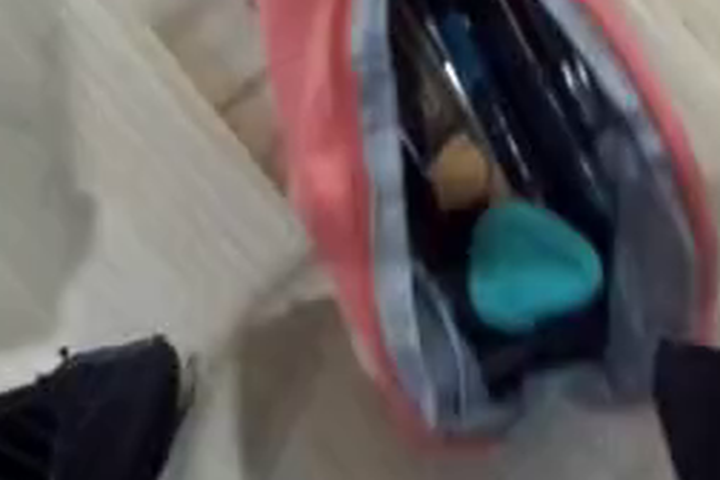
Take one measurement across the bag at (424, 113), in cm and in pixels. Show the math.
True size ≈ 9.9 cm
Endpoints: (289, 185), (618, 12)
Size in pixels = √((618 − 289)² + (185 − 12)²) = 372 px
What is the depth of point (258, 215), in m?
0.36
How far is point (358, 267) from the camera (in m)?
0.28
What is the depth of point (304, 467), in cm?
36.6
